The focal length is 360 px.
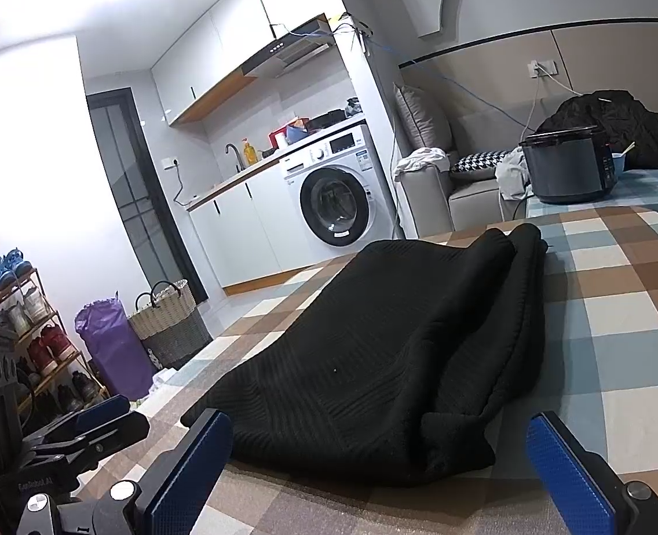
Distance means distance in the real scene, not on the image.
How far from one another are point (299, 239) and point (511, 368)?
254.0 cm

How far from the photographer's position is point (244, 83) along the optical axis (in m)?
2.95

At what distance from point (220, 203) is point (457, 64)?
7.320ft

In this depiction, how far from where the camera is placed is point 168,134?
3204 mm

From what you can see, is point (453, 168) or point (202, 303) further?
point (202, 303)

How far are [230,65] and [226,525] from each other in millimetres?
3256

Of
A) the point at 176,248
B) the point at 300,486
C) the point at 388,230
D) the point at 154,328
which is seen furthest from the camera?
the point at 176,248

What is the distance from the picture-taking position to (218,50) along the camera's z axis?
8.697ft

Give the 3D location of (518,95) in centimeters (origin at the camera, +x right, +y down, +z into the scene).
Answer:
(127.5, -128.5, 204.1)

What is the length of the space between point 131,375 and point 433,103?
2.40m

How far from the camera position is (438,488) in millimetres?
147

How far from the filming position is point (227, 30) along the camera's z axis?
8.299 ft

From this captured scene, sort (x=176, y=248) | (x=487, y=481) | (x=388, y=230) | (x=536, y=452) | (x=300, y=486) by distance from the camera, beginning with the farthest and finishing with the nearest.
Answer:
(x=176, y=248), (x=388, y=230), (x=300, y=486), (x=487, y=481), (x=536, y=452)

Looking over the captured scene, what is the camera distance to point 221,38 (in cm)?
258.8

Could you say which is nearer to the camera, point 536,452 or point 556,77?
point 536,452

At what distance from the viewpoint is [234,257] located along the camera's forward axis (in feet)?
10.29

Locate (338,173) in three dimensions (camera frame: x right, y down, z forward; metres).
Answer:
(0.050, -0.600, 2.186)

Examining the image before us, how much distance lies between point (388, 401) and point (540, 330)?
122 mm

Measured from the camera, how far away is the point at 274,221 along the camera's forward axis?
275.1cm

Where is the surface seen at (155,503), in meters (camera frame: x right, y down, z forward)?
(-0.043, 0.052, 0.062)

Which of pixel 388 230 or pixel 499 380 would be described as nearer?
pixel 499 380

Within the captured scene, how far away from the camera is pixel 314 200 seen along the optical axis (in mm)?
2359

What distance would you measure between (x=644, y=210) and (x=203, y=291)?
3407mm
